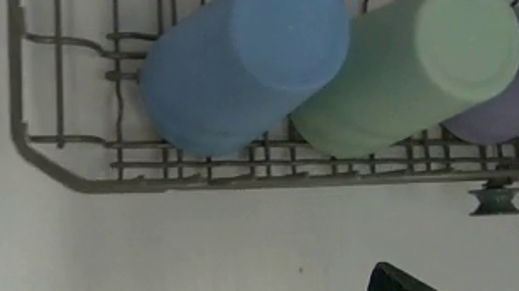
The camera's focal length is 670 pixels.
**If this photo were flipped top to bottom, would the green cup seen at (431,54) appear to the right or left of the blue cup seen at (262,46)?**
right

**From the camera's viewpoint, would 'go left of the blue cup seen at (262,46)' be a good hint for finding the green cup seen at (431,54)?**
no

